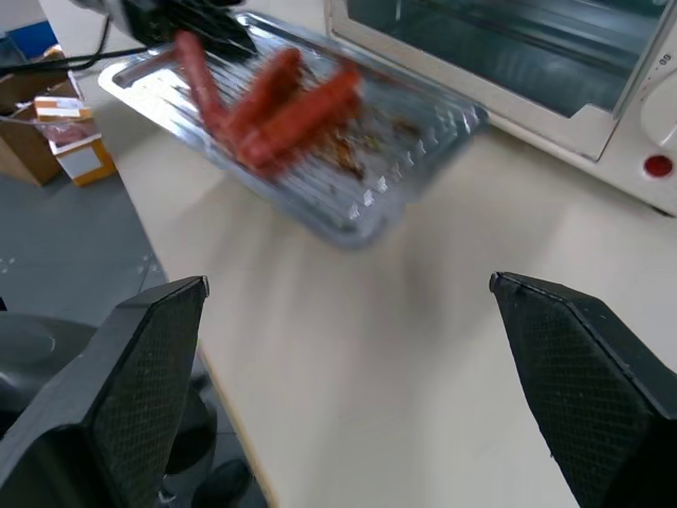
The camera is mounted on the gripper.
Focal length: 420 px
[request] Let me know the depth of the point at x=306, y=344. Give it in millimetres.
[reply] 216mm
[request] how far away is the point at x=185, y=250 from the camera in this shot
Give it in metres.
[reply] 0.255m
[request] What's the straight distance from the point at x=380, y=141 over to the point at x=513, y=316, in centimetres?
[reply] 18.8cm
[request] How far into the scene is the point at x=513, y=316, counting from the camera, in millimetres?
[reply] 95mm
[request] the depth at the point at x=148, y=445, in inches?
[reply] 2.7in
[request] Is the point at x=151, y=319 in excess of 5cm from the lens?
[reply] yes
